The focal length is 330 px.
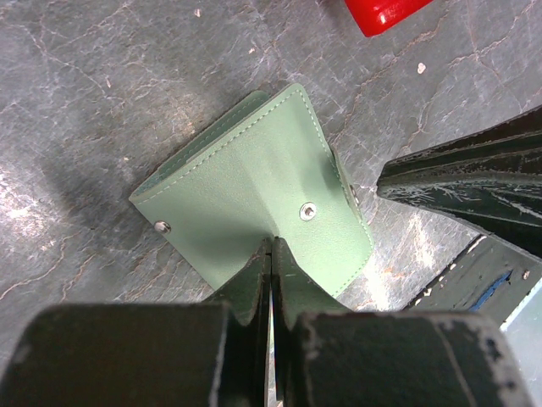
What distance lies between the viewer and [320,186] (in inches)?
6.10

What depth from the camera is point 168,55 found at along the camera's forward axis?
127mm

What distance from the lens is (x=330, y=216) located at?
16.1cm

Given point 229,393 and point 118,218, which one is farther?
point 118,218

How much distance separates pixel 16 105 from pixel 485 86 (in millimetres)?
271

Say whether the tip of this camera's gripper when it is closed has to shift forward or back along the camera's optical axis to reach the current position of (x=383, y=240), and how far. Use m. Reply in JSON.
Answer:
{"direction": "forward", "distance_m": 0.064}

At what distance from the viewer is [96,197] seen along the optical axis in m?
0.125

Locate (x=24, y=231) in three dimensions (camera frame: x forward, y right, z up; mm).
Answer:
(116, -89, -9)

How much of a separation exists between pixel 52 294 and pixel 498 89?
30.0 cm

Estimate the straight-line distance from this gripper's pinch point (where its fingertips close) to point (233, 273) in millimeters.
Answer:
20

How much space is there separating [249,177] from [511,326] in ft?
1.144

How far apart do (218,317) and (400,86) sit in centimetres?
19.4

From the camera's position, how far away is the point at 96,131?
0.121 m

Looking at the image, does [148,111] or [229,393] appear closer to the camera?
[229,393]

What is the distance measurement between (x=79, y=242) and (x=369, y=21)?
0.475ft

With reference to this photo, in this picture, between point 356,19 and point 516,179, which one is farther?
point 356,19

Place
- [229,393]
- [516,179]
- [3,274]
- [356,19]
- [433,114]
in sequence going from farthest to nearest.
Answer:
[433,114]
[356,19]
[3,274]
[516,179]
[229,393]

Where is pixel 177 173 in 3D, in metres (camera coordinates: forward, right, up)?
(0.124, -0.037, 0.012)

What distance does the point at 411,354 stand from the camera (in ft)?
0.101

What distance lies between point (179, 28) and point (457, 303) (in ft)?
0.932

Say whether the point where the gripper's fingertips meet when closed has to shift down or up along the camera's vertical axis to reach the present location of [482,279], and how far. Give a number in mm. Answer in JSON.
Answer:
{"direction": "down", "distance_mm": 46}

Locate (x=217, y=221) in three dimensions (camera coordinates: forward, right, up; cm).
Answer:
(13.6, -2.4, -0.7)

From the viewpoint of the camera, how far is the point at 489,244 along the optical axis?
0.920 feet

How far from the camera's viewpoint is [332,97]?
0.558ft

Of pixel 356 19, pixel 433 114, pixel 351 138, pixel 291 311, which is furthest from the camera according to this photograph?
pixel 433 114

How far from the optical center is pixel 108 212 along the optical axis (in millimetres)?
129

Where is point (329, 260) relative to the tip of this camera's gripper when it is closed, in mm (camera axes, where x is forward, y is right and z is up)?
(19, 29, -9)
